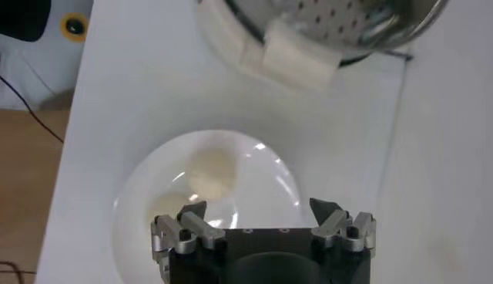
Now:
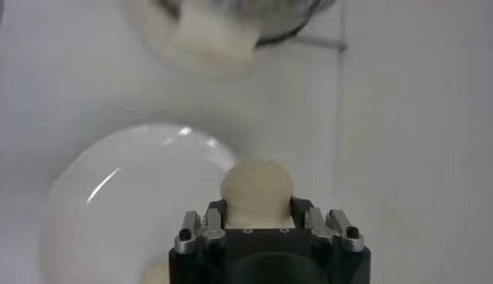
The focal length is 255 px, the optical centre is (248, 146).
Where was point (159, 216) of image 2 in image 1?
[212, 217]
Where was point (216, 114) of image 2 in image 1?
[274, 122]
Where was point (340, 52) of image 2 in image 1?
[406, 60]
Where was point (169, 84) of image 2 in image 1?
[232, 90]
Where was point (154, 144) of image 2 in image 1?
[214, 150]
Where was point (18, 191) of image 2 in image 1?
[95, 184]
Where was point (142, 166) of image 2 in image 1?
[202, 169]
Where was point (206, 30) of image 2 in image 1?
[292, 60]
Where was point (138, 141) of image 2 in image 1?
[200, 146]
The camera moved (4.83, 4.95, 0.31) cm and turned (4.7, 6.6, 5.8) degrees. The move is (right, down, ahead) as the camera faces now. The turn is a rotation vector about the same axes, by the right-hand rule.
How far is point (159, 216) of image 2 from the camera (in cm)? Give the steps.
Same point in image 1: (212, 217)
Lens distortion: small
With the camera's turn undone = (212, 217) rotated by (-4.7, -6.6, -5.8) degrees = (189, 247)
Shift in y = 247 - 216 = 31 px
Pixels from centre = 247 - 146 = 101 px
Depth = (focal length × move down - pixels from centre × move ahead) / shift = (255 × 4.95 - 101 × 0.31) / 31 = (1262.25 - 31.31) / 31 = 1230.94 / 31 = 39.7 cm
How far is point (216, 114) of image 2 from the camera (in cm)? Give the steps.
Same point in image 1: (274, 122)
Lens distortion: small
With the camera's turn undone = (274, 122) rotated by (-4.7, -6.6, -5.8) degrees = (243, 142)
Shift in y = 142 - 114 = 28 px
Pixels from centre = 142 - 146 = -4 px
Depth = (focal length × move down - pixels from centre × move ahead) / shift = (255 × 4.95 - (-4) × 0.31) / 28 = (1262.25 - (-1.24)) / 28 = 1263.49 / 28 = 45.1 cm
